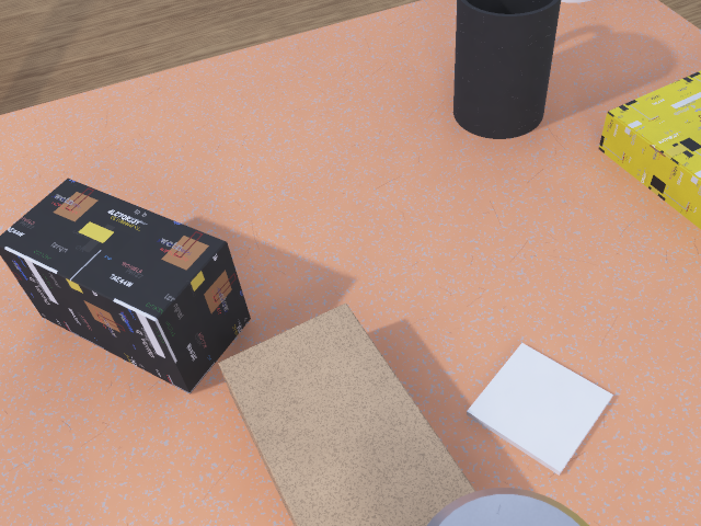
I want to know how far the point at column 172, row 209 is from the camera.
517 millimeters.
What's the camera's distance to the point at column 495, row 22?
469 millimeters.
Quick one: depth of the box seen at column 128, row 281?
376 millimeters.
For this image, determine the depth of the tile seen at column 540, row 407.
383 millimeters.
So how far is the box seen at column 128, row 281 from the point at column 487, row 481?
215 millimeters.
How far away from the viewer does the point at column 504, row 385 sit?
393 millimeters.
What's the camera depth reading for the point at column 509, row 75?
496 millimeters.
